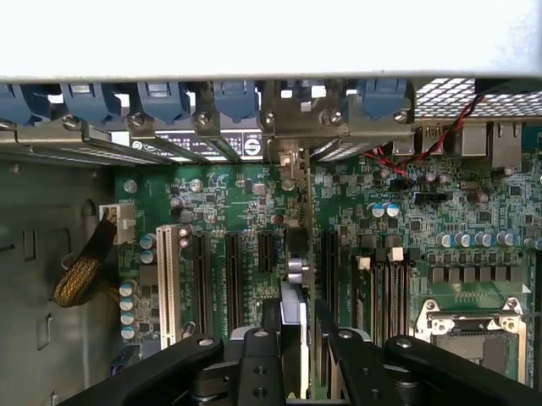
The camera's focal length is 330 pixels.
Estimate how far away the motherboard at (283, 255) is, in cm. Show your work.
Actual span ≈ 27.4 cm
Edge pixels: (118, 255), (536, 255)
Span in pixels = 536 − 118 = 418 px
Depth = focal length × actual span / span in pixels = 330 × 27.4 / 418 = 21.6 cm
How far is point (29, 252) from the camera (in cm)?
14.5
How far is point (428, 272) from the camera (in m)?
0.22
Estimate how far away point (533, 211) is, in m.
0.22
